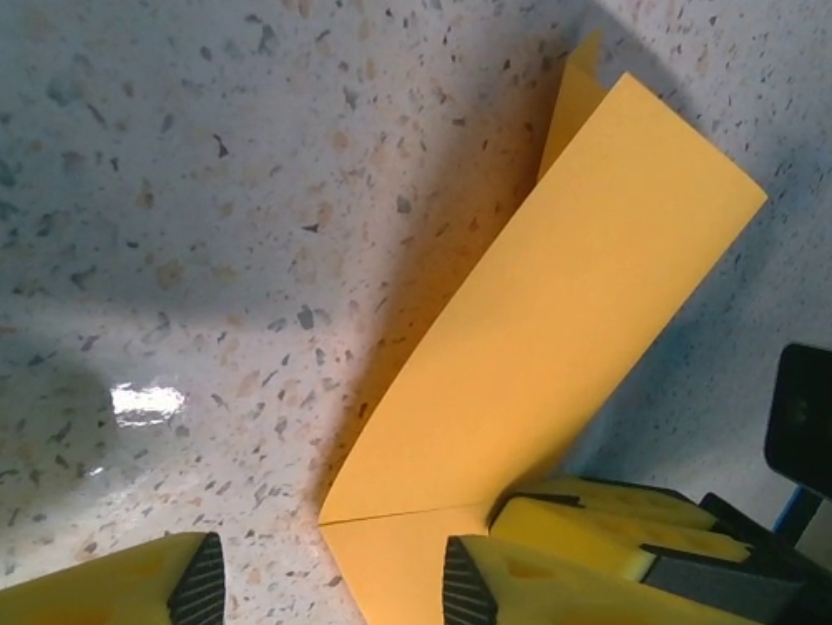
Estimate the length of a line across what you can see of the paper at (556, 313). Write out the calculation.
Real size ≈ 13.3 cm
Edge pixels: (370, 624), (675, 115)
Size in pixels = √((675 - 370)² + (624 - 115)²) = 593 px
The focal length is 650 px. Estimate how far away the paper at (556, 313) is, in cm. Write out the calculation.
Depth = focal length · real size / size in pixels = 650 · 13.3 / 593 = 14.6 cm
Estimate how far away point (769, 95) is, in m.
0.189
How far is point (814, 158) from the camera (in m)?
0.233
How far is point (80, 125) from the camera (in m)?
0.076
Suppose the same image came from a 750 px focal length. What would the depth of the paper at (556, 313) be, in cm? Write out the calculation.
Depth = focal length · real size / size in pixels = 750 · 13.3 / 593 = 16.8 cm
